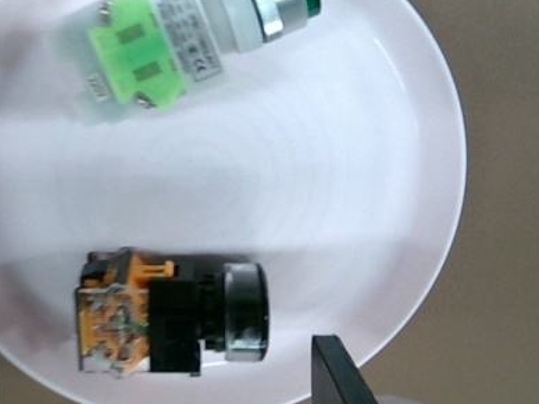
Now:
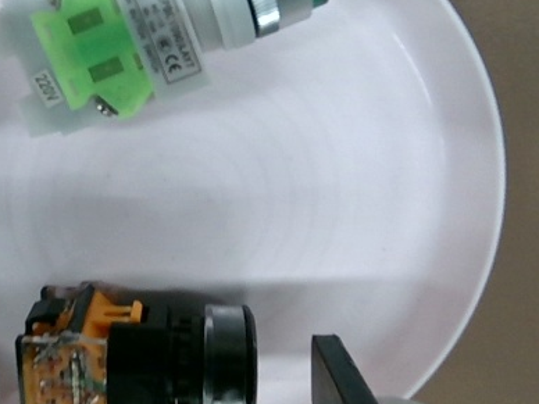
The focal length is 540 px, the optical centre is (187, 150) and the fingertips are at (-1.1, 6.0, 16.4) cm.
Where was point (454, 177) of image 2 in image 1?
[426, 154]
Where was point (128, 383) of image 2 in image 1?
[165, 325]
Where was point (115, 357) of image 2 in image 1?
[154, 304]
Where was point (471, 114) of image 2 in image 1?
[438, 102]
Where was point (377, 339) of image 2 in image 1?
[367, 290]
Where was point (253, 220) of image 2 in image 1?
[263, 191]
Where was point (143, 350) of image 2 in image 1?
[177, 298]
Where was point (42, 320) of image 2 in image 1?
[92, 277]
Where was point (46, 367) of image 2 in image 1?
[98, 313]
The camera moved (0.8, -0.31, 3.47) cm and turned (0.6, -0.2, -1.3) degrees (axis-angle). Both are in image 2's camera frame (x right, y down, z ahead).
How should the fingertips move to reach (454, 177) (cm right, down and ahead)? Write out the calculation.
Match in image 1: (426, 154)
Lens distortion: small
Corrected for the turn = (426, 154) rotated by (-0.6, 0.2, 1.3) degrees = (428, 165)
Shift in x = 428 - 454 = -26 px
Pixels from centre = 428 - 187 = 241 px
Depth = (focal length * move right - pixels from centre * move ahead) / shift = (540 * 0.8 - 241 * 3.47) / (-26) = (432 - 836.27) / (-26) = -404.27 / (-26) = 15.5 cm
Right of the camera = (x - centre x) * depth / focal length = (454 - 187) * 15.5 / 540 = 7.7 cm
Down from the camera = (y - centre y) * depth / focal length = (177 - 150) * 15.5 / 540 = 0.8 cm
Offset = (right, down, depth) - fingertips = (7.7, 0.8, 15.5) - (-1.1, 6.0, 16.4) = (8.8, -5.2, -0.9) cm
Would the fingertips close on that exact spot? no
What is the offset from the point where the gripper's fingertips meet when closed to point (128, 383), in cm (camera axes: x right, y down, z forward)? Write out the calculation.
Match in image 1: (165, 325)
Lens distortion: small
Corrected for the turn = (165, 325) rotated by (-0.6, 0.2, 1.3) degrees = (163, 331)
Shift in y = 331 - 383 = -52 px
Pixels from centre = 331 - 150 = 181 px
Depth = (focal length * move down - pixels from centre * move ahead) / shift = (540 * (-0.31) - 181 * 3.47) / (-52) = (-167.4 - 628.07) / (-52) = -795.47 / (-52) = 15.3 cm
Right of the camera = (x - centre x) * depth / focal length = (128 - 187) * 15.3 / 540 = -1.7 cm
Down from the camera = (y - centre y) * depth / focal length = (383 - 150) * 15.3 / 540 = 6.6 cm
Offset = (right, down, depth) - fingertips = (-1.7, 6.6, 15.3) - (-1.1, 6.0, 16.4) = (-0.6, 0.6, -1.1) cm
Would the fingertips close on that exact spot? yes
